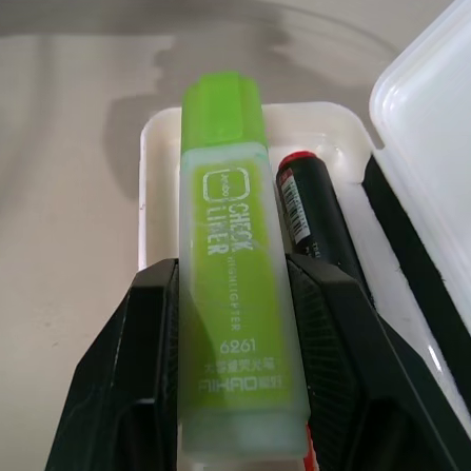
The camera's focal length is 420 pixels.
(1) Camera-to-green marker at <243, 405> range? Tell me briefly.
Solution: Roughly 7.5cm.
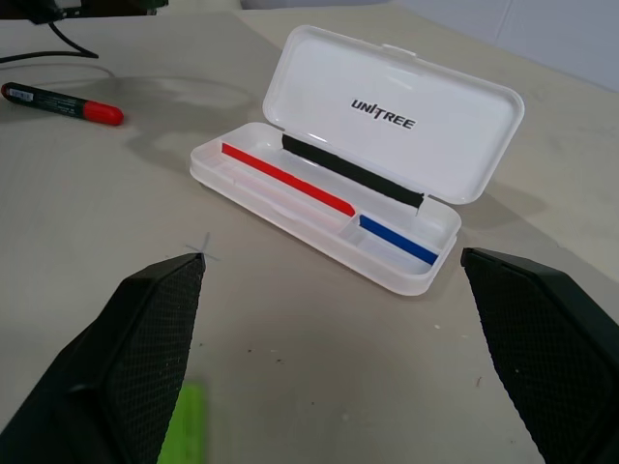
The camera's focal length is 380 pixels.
(2) Camera-to-red marker at <20, 94> range? Tell me briefly.
Solution: Roughly 35.3cm.
